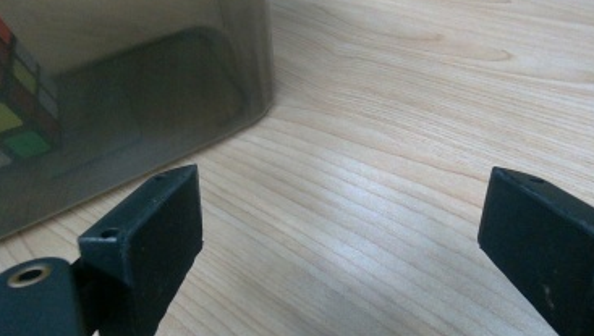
Estimate the extra distance from the camera to the spot at pixel [489, 29] compared with the spot at pixel [449, 257]. Measure in millimetres. Leave out the unit. 87
which of the spot at pixel [240, 133] and the spot at pixel [275, 249] does the camera see from farther away spot at pixel [240, 133]
What's the camera's distance to the spot at pixel [131, 277]? Measure in millimetres. Leave out the unit. 64
Which is nearest the camera out of the spot at pixel [156, 39] and the spot at pixel [390, 160]? spot at pixel [390, 160]
Distance between the spot at pixel [489, 29] and the spot at pixel [240, 133] please
Measure in millimetres. Leave out the unit. 171
